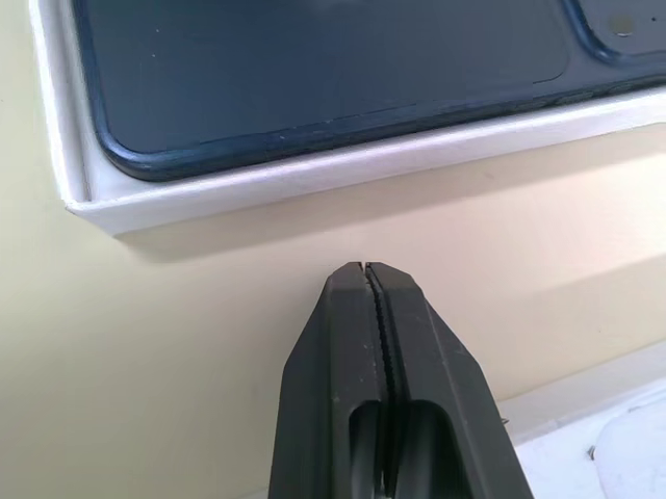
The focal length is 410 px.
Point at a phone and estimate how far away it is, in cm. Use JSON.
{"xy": [202, 87], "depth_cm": 8.6}
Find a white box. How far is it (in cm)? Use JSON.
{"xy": [121, 203], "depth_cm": 8.0}
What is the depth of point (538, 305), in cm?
11.0
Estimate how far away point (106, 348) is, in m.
0.095
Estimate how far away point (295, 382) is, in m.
0.065
